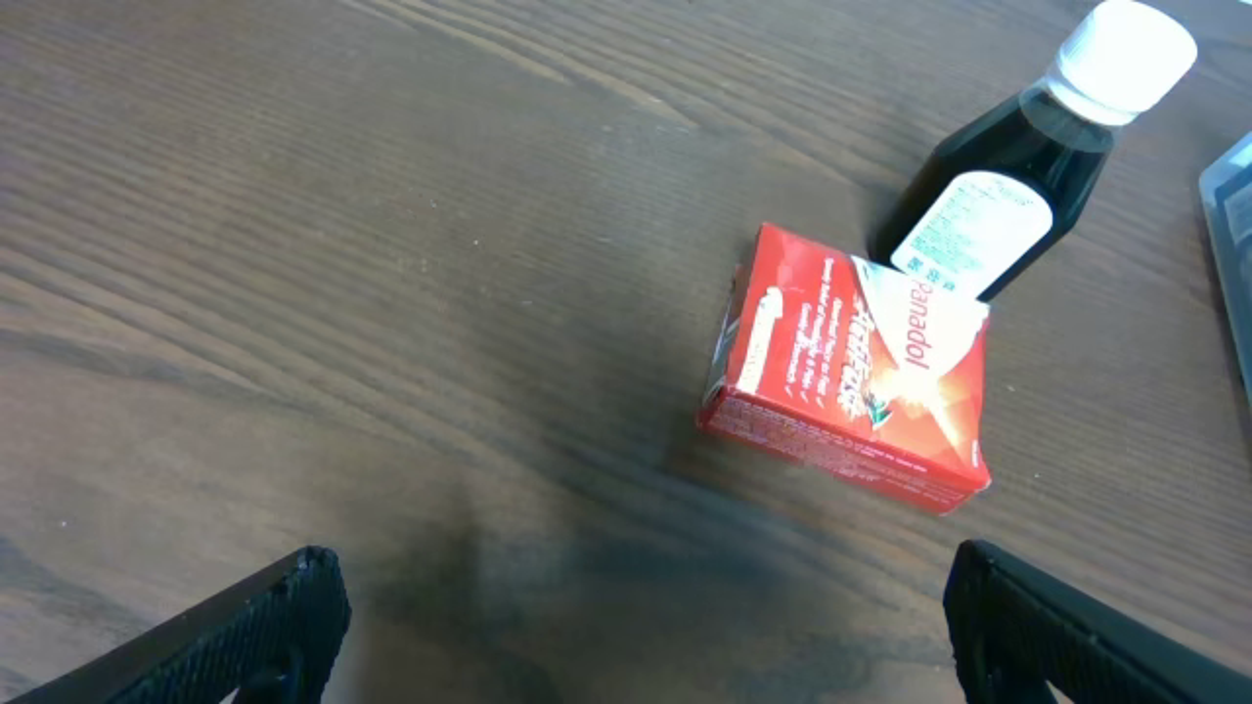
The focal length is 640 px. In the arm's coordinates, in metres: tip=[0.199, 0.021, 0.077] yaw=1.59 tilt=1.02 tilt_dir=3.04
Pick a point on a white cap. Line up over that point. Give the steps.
White cap: pixel (1127, 51)
Where the gripper would land: (560, 650)
Gap right in the picture ~ 0.136 m
Gap up in the picture ~ 0.141 m
Picture right, in the arm's axes = (cos(yaw), sin(yaw)) = (cos(1.59), sin(1.59)) = (-0.019, 1.000)
Picture up, in the arm's axes = (-sin(yaw), cos(yaw)) = (-1.000, -0.019)
Move = gap right * picture right + gap up * picture up = 0.136 * (-0.019, 1.000) + 0.141 * (-1.000, -0.019) = (-0.144, 0.133) m
Goal = tip + move = (0.199, 0.021) + (-0.144, 0.133) = (0.055, 0.154) m
Length of the move = sqrt((-0.144)**2 + 0.133**2) = 0.196 m
Already lined up (within 0.02 m)? 0.196 >= 0.02, so no
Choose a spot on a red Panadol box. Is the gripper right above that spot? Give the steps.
Red Panadol box: pixel (846, 380)
Where the gripper would land: (560, 650)
Gap right in the picture ~ 0.079 m
Gap up in the picture ~ 0.074 m
Picture right, in the arm's axes = (cos(yaw), sin(yaw)) = (cos(1.59), sin(1.59)) = (-0.019, 1.000)
Picture up, in the arm's axes = (-sin(yaw), cos(yaw)) = (-1.000, -0.019)
Move = gap right * picture right + gap up * picture up = 0.079 * (-0.019, 1.000) + 0.074 * (-1.000, -0.019) = (-0.076, 0.078) m
Goal = tip + move = (0.199, 0.021) + (-0.076, 0.078) = (0.123, 0.099) m
Length of the move = sqrt((-0.076)**2 + 0.078**2) = 0.109 m
Lined up (within 0.02 m)? 0.109 >= 0.02, so no
